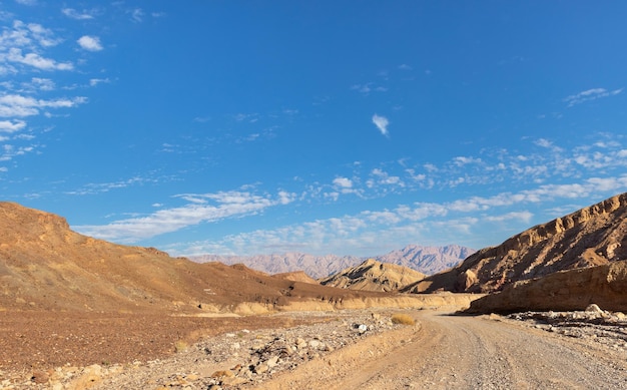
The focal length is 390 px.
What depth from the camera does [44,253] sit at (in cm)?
5306

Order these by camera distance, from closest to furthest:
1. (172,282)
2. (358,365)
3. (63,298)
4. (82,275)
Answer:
(358,365), (63,298), (82,275), (172,282)

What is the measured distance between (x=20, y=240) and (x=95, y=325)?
115 ft

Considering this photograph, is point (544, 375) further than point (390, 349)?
No

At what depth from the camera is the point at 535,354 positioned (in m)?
14.0

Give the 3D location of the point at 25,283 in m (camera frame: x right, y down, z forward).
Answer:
(-31.94, 9.78, 43.31)

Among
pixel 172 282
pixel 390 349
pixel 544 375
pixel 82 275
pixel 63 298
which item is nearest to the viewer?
pixel 544 375

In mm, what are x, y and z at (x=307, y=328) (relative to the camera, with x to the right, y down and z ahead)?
(-428, 10358, 30359)

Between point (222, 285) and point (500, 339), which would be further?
point (222, 285)

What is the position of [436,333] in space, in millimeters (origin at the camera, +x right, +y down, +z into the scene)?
(6968, 7849, 22172)

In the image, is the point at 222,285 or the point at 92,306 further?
the point at 222,285

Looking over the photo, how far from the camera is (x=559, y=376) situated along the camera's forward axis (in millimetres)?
10570

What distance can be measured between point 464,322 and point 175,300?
4617cm

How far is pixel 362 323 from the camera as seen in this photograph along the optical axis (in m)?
24.4

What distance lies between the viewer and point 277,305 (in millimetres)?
74938

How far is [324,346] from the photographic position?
49.7 feet

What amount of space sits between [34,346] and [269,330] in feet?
54.8

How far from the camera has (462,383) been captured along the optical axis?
10.2 metres

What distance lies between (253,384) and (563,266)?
82639 millimetres

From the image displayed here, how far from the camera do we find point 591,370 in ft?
36.8

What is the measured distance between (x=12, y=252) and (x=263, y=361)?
50589mm

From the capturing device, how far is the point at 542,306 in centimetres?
3638

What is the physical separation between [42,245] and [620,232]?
97000 mm
